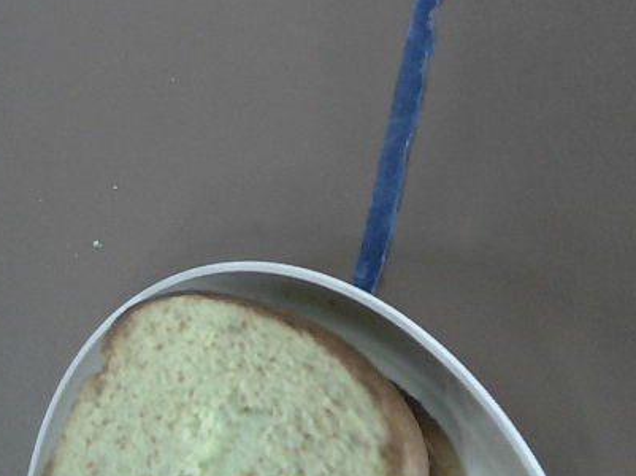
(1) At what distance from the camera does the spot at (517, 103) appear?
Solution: I'd estimate 20.9cm.
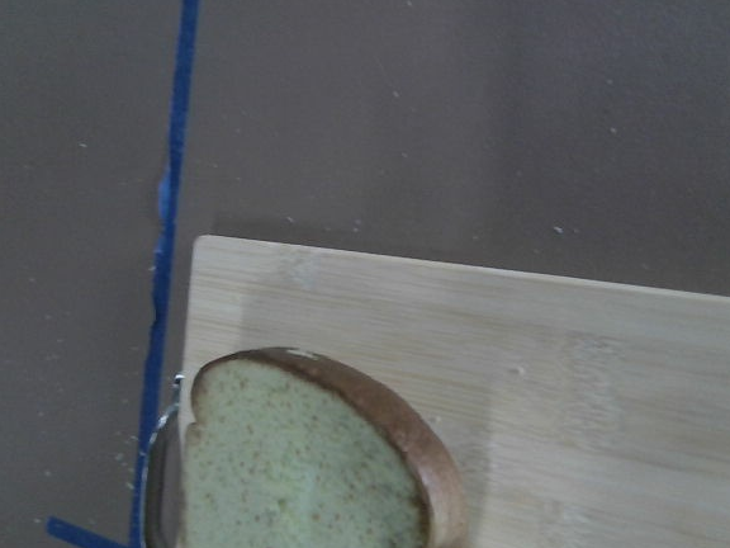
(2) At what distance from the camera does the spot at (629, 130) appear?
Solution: I'd estimate 20.5cm.
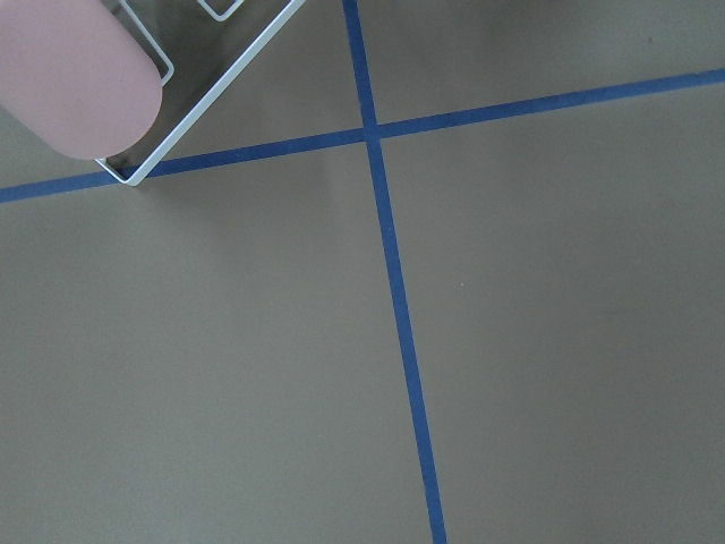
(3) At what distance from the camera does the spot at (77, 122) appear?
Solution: I'd estimate 28.2cm.
